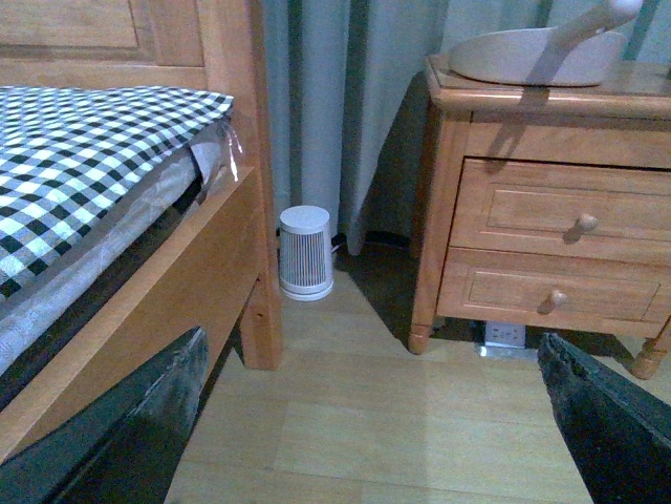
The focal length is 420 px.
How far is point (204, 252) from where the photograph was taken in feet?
1.344

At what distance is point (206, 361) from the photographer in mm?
101

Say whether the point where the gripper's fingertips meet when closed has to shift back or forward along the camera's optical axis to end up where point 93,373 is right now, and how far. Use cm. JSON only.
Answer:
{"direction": "forward", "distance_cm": 15.3}

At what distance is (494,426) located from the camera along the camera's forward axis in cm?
69.1

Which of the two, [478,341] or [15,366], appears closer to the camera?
[15,366]

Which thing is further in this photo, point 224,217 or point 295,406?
point 295,406

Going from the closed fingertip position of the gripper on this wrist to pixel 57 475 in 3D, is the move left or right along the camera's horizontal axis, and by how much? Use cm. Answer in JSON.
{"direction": "left", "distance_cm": 4.9}

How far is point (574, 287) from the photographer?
2.243 feet

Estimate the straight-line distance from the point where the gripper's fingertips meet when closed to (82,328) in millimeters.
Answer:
250

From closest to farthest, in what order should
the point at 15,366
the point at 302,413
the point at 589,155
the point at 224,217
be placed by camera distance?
the point at 15,366 < the point at 224,217 < the point at 589,155 < the point at 302,413

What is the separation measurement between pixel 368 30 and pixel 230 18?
44.4cm

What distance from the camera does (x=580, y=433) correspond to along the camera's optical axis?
3.33 inches

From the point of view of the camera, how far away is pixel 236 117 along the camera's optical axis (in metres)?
0.514

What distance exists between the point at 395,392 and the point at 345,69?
65.5 centimetres

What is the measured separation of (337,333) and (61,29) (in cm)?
66.6

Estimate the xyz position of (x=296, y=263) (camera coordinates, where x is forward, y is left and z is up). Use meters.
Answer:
(0.907, 0.083, -0.011)

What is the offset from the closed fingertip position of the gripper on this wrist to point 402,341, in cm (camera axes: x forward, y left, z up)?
(75.5, -12.9, -15.0)

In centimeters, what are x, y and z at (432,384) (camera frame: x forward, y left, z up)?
(76.3, -17.9, -23.2)

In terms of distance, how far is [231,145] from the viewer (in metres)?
0.518

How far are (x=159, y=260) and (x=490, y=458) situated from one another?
22.85 inches

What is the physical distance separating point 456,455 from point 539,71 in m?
0.568

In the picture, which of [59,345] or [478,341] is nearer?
[59,345]

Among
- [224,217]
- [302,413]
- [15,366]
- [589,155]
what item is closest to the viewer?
[15,366]

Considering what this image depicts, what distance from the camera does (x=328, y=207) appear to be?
39.61 inches

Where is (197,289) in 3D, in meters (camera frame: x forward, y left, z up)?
(0.394, 0.129, -0.030)

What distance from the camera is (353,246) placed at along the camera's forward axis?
107.3cm

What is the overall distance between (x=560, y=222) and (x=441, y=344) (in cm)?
34.2
